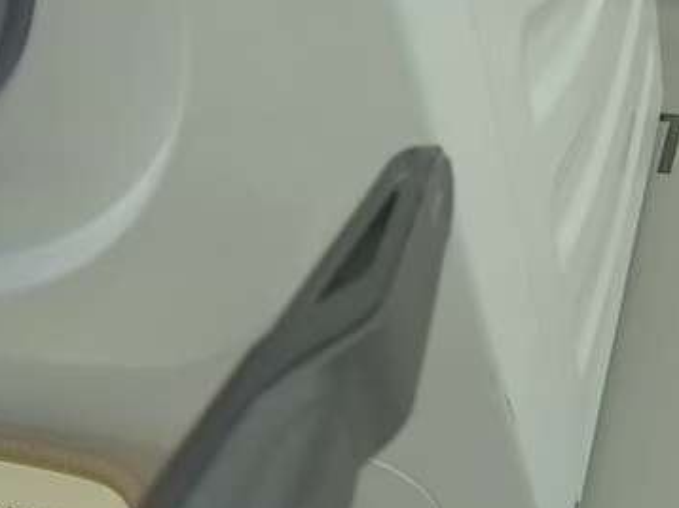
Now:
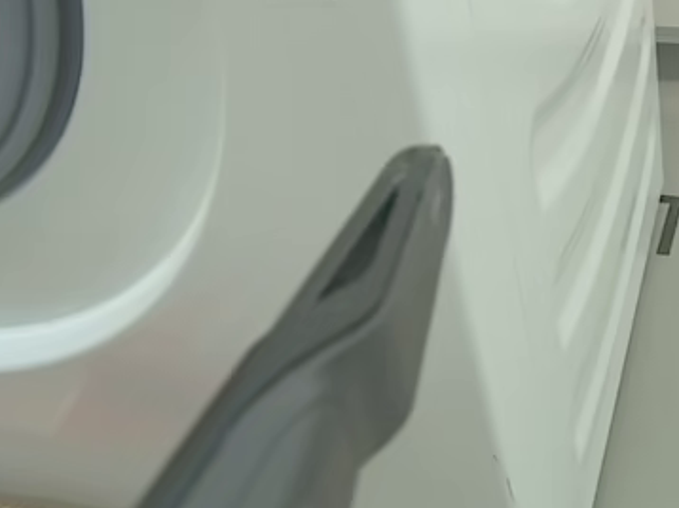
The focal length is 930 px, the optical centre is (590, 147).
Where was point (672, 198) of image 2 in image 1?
[673, 116]
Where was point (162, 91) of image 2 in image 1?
out of view
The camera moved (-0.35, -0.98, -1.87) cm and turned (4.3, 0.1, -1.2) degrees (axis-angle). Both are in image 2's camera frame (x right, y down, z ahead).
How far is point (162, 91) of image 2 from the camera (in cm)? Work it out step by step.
Match in image 1: out of view, so can't triangulate
Estimated depth: about 35.6 cm
